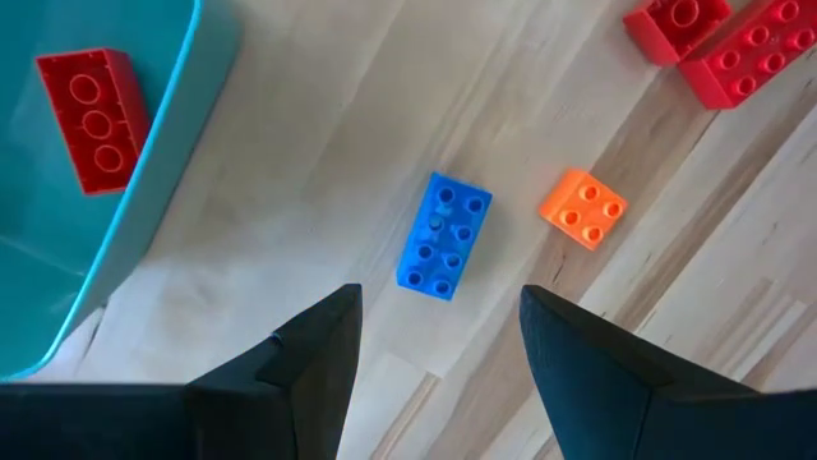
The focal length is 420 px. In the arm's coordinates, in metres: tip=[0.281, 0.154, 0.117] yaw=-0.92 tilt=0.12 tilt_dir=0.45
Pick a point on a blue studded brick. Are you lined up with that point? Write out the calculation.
Blue studded brick: at (444, 237)
Where the gripper would land: (426, 222)
Error right in the image ≈ 0.009 m
Error up in the image ≈ -0.008 m
Image right, in the arm's axes = (cos(yaw), sin(yaw)) = (cos(-0.92), sin(-0.92)) = (0.606, -0.796)
Image up, in the arm's axes = (-sin(yaw), cos(yaw)) = (0.796, 0.606)
Move = error right * image right + error up * image up = 0.009 * (0.606, -0.796) + (-0.008) * (0.796, 0.606) = (-0.001, -0.012) m
Target = tip + move = (0.281, 0.154) + (-0.001, -0.012) = (0.280, 0.142) m
Length of the move = sqrt((-0.001)^2 + (-0.012)^2) = 0.012 m
Lined up (within 0.02 m)? 0.012 < 0.02, so yes
